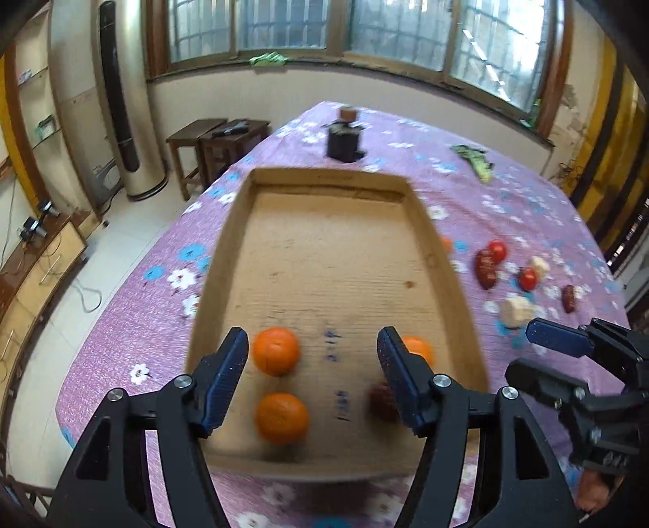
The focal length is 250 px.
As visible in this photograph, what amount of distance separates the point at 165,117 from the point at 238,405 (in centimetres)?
204.2

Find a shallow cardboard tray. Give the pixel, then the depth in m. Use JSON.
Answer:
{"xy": [325, 179], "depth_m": 0.296}

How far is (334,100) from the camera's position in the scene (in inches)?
45.79

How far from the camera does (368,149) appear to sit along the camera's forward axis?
1.427 ft

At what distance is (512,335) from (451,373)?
10.1 centimetres

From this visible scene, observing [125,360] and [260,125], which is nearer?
[125,360]

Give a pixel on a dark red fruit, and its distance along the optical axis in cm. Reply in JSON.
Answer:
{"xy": [383, 399], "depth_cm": 14.3}

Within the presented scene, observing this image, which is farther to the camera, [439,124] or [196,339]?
[439,124]

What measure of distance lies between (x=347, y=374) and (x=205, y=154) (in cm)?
142.8

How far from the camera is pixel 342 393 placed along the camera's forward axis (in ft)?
0.530

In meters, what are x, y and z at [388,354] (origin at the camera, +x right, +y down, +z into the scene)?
(0.033, 0.038, 0.099)

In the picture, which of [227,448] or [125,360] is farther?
[125,360]

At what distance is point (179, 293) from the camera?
0.660 ft

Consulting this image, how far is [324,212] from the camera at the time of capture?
0.290m

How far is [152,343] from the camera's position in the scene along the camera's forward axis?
0.167 meters

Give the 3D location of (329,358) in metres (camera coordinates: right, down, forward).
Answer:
(0.013, 0.069, 0.179)

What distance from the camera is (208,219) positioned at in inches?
10.47

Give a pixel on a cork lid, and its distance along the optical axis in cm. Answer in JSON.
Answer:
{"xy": [348, 114], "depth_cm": 34.3}

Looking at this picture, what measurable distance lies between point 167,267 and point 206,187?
1.385 m

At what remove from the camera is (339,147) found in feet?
1.215
